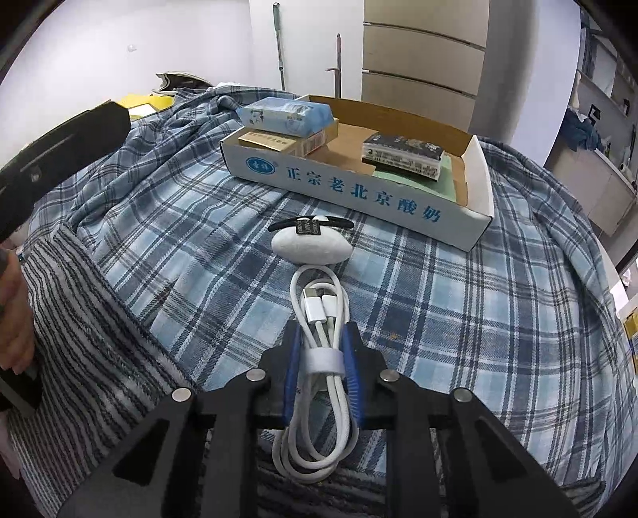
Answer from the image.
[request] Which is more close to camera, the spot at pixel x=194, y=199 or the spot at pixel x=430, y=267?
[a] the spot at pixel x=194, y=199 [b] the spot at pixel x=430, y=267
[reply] b
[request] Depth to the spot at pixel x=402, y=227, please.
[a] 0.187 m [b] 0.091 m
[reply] a
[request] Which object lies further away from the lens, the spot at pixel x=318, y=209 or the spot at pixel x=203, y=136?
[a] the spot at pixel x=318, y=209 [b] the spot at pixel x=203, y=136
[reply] b
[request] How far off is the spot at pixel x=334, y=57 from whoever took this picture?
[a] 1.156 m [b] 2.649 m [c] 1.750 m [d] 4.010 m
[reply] a
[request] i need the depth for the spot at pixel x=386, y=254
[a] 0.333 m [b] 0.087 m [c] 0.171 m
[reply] c
